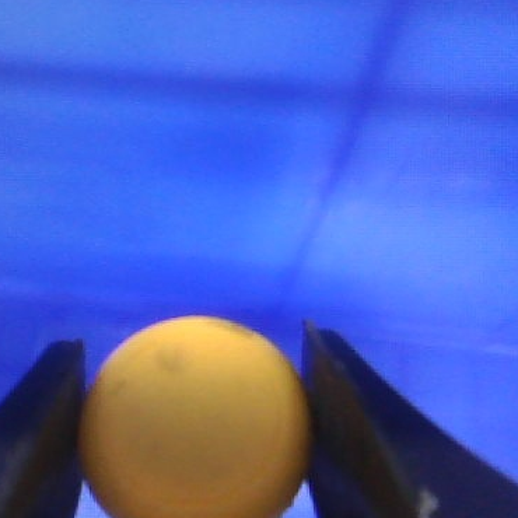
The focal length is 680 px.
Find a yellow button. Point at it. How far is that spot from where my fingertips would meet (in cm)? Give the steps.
Where the fingertips would meet: at (194, 387), depth ≈ 11.7 cm
Yellow button: at (195, 429), depth ≈ 9.6 cm
Ahead = object depth - fingertip depth = 9.6 - 11.7 = -2.1 cm
Right of the fingertips ≈ 0.0 cm
Down from the fingertips ≈ 0.0 cm
Total distance = sqrt(ahead^2 + right^2 + down^2) = sqrt((-2.1)^2 + 0.0^2 + 0.0^2) = 2.1 cm
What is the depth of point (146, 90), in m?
0.096
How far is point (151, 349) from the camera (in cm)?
10.2
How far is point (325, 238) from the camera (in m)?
0.133
